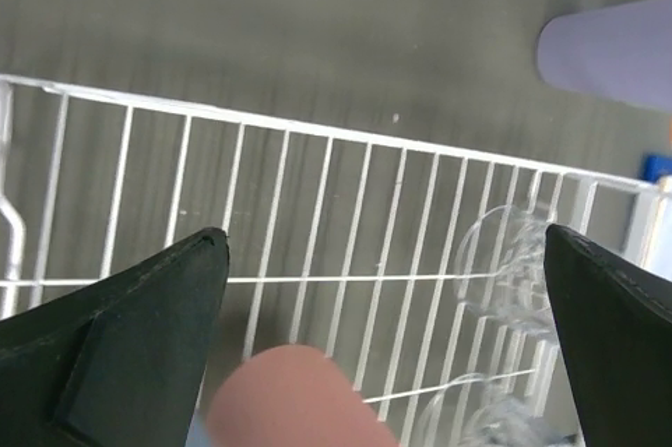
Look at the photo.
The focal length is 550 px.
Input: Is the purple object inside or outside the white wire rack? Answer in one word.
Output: Outside
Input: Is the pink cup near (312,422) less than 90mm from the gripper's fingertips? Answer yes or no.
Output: No.
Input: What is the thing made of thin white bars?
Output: A wire rack
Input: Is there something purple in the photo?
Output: Yes, at the top right.
